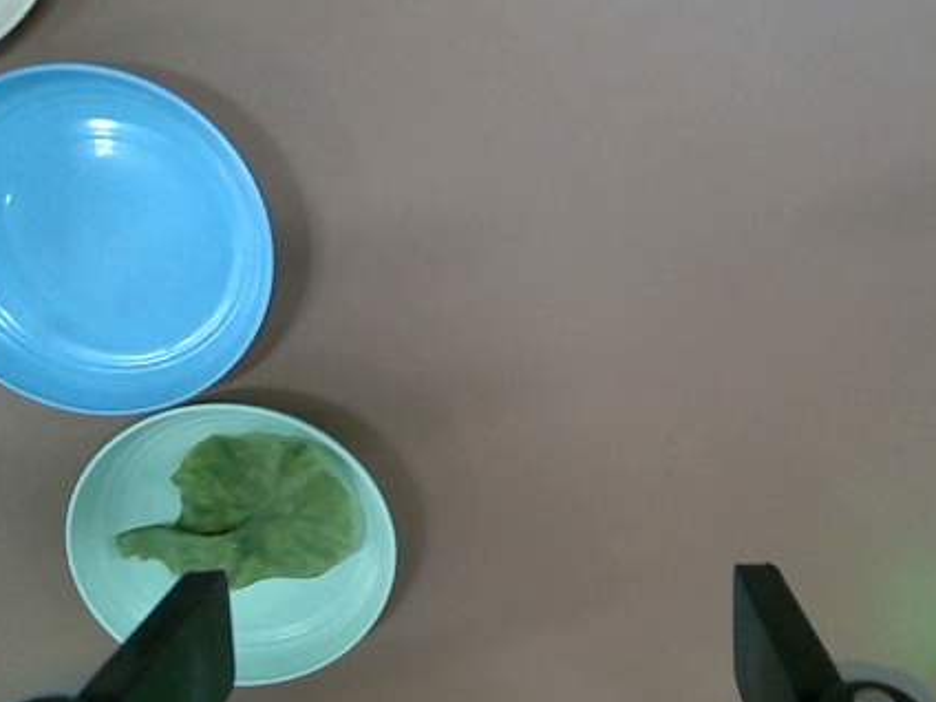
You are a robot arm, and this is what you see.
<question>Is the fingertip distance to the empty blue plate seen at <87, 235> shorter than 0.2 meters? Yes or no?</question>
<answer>No.</answer>
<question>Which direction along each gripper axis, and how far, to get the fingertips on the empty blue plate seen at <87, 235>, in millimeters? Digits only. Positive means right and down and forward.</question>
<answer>-243, -42, 326</answer>
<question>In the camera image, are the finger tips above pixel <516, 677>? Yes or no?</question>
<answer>Yes.</answer>
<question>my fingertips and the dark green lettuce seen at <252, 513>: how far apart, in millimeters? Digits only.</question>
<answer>411</answer>
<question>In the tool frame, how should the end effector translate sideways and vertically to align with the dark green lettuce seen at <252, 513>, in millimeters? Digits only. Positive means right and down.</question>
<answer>-165, 133</answer>
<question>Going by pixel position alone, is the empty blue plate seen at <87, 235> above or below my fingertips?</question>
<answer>Above.</answer>
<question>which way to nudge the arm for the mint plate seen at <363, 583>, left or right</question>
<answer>left</answer>
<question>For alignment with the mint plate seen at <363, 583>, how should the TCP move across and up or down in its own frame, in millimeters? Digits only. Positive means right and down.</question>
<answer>-99, 182</answer>
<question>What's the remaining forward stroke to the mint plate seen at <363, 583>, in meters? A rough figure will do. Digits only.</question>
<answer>0.36</answer>
